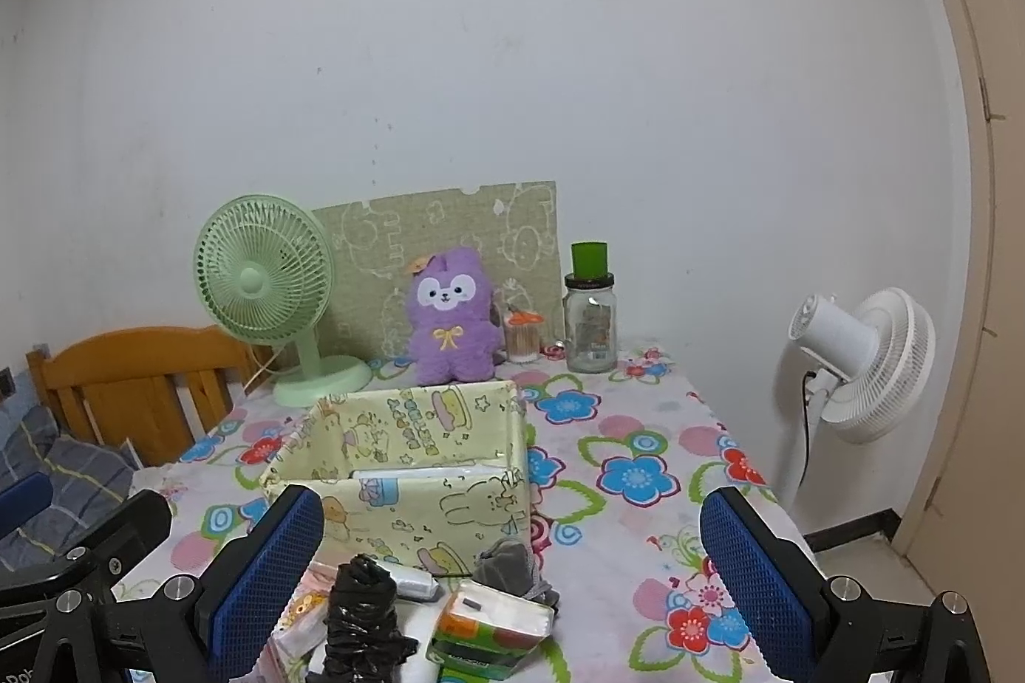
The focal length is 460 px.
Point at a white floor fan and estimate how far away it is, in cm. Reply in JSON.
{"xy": [855, 365], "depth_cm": 61.9}
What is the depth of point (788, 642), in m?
0.060
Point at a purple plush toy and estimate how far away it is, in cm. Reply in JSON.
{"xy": [450, 317], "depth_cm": 67.5}
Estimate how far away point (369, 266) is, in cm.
76.8
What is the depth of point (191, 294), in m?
0.771
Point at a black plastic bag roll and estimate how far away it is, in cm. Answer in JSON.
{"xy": [360, 638], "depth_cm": 22.3}
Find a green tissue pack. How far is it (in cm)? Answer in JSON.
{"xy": [493, 630], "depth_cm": 20.9}
